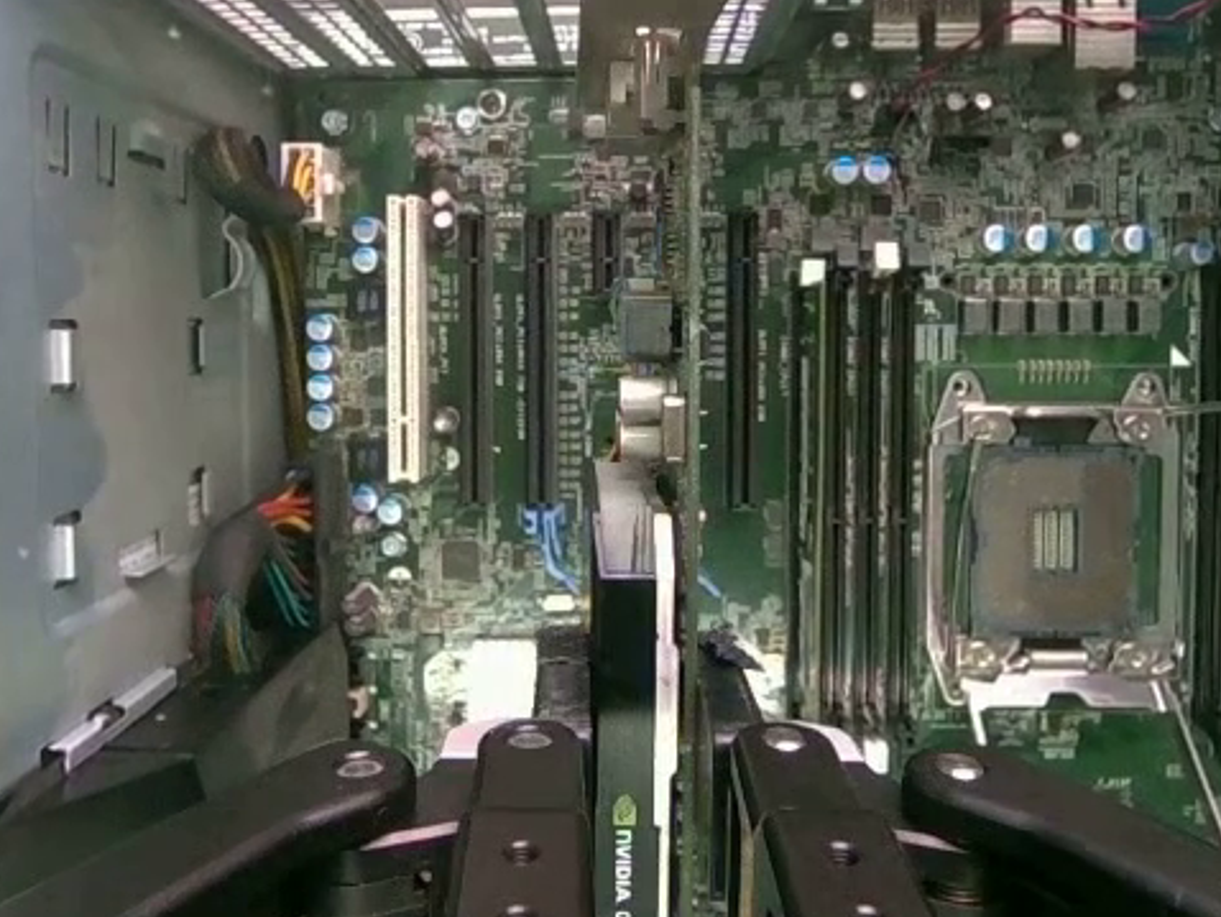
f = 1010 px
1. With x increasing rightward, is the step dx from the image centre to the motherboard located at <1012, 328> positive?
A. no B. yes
B
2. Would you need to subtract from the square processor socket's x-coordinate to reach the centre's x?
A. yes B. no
A
